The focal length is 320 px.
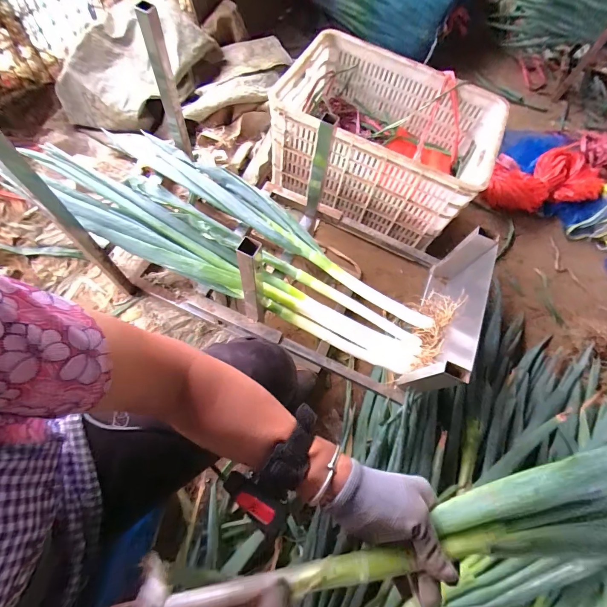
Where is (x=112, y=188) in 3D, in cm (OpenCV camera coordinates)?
(-37.7, -22.7, 62.9)

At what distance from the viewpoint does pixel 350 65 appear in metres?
0.850

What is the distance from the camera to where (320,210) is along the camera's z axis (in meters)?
0.738

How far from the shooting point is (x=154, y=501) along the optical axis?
15.03 inches

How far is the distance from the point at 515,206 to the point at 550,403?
640 mm

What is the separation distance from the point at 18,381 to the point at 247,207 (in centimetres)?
57.4

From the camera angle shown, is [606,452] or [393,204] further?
[393,204]

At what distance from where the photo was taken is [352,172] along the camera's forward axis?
0.775m

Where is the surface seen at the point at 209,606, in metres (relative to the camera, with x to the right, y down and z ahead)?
(-0.089, 0.288, 0.303)

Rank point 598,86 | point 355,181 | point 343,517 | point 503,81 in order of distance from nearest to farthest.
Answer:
1. point 343,517
2. point 355,181
3. point 503,81
4. point 598,86

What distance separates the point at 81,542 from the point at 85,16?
1326mm

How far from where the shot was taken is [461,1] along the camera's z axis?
97.9 centimetres

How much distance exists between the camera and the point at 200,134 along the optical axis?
0.979m

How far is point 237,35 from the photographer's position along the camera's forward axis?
1003 mm

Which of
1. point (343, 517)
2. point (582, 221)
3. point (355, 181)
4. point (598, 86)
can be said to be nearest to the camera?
point (343, 517)

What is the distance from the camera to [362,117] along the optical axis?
92.1 cm

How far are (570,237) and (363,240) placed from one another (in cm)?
67.6

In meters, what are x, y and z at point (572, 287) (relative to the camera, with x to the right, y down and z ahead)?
(0.798, -0.046, 0.948)

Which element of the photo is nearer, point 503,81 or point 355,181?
point 355,181

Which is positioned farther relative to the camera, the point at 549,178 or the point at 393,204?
the point at 549,178

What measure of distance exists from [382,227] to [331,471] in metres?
0.715

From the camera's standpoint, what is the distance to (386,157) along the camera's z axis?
2.258ft

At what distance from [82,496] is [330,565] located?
26.0 cm
